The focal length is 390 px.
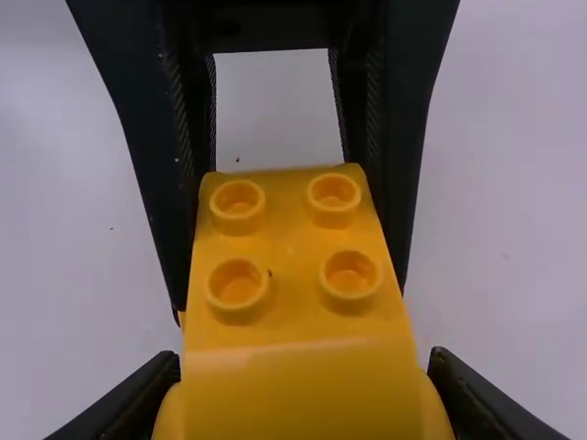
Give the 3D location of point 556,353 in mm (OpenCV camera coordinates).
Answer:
(77, 39, 109)

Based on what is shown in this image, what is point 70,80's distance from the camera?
208 mm

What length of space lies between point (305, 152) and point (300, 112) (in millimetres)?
29

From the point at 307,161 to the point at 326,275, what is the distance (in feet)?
0.354

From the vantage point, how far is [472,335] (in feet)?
0.370

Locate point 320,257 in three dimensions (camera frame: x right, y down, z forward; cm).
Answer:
(0.5, 0.6, 6.5)

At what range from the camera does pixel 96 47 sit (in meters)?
0.060

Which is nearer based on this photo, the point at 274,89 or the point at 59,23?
the point at 274,89

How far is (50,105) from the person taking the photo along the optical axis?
0.634 ft

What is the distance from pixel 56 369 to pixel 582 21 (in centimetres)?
34.3

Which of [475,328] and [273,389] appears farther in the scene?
[475,328]

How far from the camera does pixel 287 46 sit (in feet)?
0.389

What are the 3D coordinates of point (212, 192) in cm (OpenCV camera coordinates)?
(-1.5, -0.5, 7.2)

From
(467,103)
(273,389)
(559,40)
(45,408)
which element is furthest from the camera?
(559,40)

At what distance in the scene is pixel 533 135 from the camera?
0.175 m

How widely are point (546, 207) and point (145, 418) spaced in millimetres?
152

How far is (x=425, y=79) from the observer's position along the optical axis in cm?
6.5

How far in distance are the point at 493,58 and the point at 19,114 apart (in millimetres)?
253

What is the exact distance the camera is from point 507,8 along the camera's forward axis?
268 millimetres

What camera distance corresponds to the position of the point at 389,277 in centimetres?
6.2

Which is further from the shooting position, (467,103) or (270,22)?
(467,103)

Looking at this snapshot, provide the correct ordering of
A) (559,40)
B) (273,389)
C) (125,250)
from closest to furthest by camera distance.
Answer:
1. (273,389)
2. (125,250)
3. (559,40)

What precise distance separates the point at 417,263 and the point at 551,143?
0.322ft
